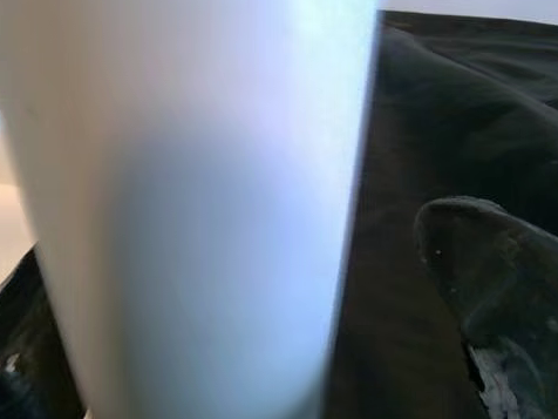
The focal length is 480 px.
Operator: I need to know: is point [450, 276] over 5.9 inches from the camera?
Robot: no
Operator: Point [510, 315]: less than 1 inch from camera?
Robot: no
Operator: Give me the depth of point [556, 296]. No need to be exact. Write numbers in words.
Robot: three inches
